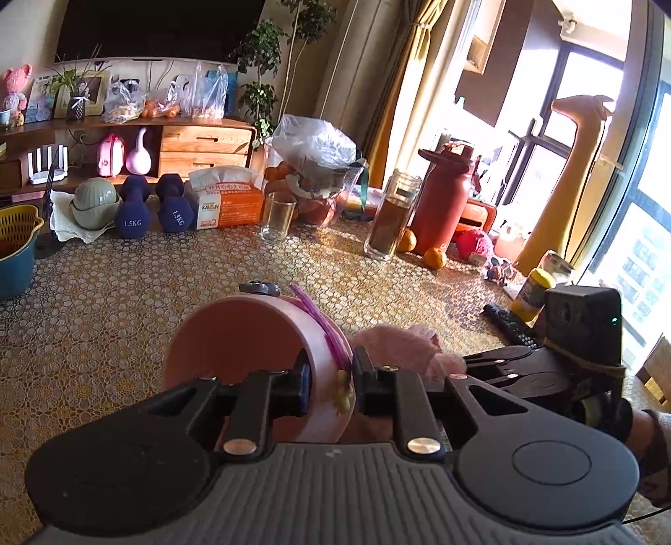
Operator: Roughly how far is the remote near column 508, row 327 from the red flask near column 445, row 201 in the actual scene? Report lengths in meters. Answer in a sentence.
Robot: The distance from the remote near column 508, row 327 to the red flask near column 445, row 201 is 0.288 m.
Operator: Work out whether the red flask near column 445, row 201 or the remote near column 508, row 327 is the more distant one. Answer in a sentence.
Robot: Between the red flask near column 445, row 201 and the remote near column 508, row 327, the greater distance from the camera belongs to the red flask.
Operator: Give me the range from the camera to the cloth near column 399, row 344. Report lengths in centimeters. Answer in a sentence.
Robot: The distance from the camera to the cloth near column 399, row 344 is 22.7 cm.
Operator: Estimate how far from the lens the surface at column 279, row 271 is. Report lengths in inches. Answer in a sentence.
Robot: The camera is separated from the surface at column 279, row 271 by 19.0 in.
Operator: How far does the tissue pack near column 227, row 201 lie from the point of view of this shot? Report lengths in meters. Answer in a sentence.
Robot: Looking through the camera, the tissue pack near column 227, row 201 is about 0.514 m away.
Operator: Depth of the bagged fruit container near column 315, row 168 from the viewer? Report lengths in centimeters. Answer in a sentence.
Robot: The camera sees the bagged fruit container near column 315, row 168 at a depth of 56.9 cm.
